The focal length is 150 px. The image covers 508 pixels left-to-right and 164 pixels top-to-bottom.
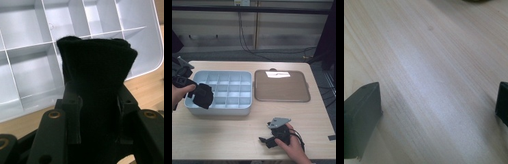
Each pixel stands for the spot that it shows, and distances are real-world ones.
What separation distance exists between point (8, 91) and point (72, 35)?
148 mm

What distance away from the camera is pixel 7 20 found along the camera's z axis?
0.228 metres

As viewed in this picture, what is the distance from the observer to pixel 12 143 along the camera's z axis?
0.056 metres

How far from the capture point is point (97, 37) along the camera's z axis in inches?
9.74

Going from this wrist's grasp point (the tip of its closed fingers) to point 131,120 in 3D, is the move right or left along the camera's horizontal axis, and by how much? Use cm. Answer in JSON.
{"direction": "right", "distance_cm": 1.9}

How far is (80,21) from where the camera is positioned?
0.246m

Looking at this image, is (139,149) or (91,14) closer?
(139,149)

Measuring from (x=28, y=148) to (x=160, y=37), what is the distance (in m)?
0.271

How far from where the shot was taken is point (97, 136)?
9.5cm

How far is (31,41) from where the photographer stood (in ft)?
0.797

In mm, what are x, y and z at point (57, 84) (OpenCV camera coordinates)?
(-41, 5, 241)

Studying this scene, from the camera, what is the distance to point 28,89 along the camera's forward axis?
0.238 metres

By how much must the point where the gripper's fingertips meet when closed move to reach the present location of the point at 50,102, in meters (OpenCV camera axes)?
(-0.048, 0.018, 0.074)

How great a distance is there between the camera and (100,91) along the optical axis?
8.8 centimetres

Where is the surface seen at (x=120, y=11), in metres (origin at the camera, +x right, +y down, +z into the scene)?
(0.082, -0.150, 0.315)

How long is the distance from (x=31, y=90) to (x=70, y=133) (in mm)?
177

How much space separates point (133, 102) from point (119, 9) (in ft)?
0.952

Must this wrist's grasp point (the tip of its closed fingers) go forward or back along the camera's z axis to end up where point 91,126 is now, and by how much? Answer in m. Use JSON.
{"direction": "back", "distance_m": 0.020}

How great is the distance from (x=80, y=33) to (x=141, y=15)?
124mm

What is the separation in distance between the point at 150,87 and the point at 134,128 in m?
0.311

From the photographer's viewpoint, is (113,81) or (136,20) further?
(136,20)

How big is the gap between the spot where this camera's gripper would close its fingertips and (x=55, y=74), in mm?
128

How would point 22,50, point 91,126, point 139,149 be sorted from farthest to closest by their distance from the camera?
point 22,50
point 91,126
point 139,149

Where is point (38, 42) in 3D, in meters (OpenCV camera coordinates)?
(-0.073, -0.066, 0.247)

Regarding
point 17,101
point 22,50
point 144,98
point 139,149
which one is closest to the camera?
point 139,149

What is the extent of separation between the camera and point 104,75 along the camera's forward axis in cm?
8.3

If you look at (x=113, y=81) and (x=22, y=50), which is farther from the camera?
(x=22, y=50)
